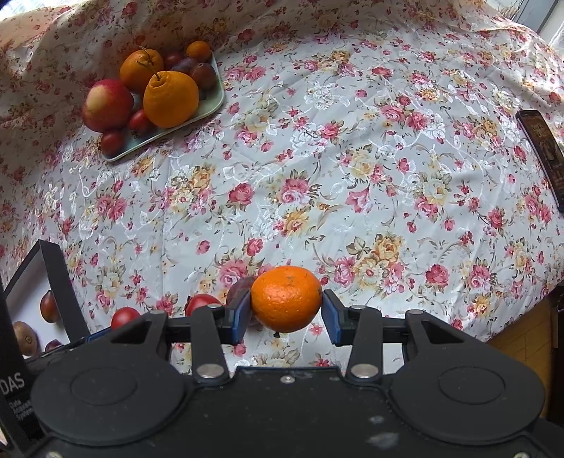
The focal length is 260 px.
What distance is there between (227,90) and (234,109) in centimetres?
4.2

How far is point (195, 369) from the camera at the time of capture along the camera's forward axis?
0.183 feet

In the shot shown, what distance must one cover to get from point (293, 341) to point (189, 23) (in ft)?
1.34

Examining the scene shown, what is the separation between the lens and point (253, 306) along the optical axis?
0.12m

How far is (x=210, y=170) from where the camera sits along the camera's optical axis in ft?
0.87

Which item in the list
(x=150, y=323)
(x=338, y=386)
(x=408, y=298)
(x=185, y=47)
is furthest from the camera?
(x=185, y=47)

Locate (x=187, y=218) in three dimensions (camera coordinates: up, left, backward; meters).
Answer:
(0.013, 0.104, -0.253)

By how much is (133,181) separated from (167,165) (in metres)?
0.05

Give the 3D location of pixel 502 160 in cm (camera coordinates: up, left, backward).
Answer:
(8.9, -26.7, -24.1)

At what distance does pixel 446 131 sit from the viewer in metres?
0.25

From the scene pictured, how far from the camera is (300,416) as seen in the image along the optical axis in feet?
0.14

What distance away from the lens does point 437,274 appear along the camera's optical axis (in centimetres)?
22.2

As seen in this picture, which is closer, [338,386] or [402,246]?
[338,386]

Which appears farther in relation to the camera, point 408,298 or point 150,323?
point 408,298

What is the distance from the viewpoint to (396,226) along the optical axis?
9.29 inches

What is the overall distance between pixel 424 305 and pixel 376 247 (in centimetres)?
7.2

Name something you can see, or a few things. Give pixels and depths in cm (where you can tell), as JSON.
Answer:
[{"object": "mandarin", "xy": [286, 298], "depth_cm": 12.1}, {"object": "flowered tablecloth", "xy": [317, 176], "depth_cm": 25.3}, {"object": "tomato", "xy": [203, 303]}, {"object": "plum", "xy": [237, 289]}, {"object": "pale green tray", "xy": [212, 102], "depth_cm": 28.3}]

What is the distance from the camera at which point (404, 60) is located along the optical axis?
288 mm
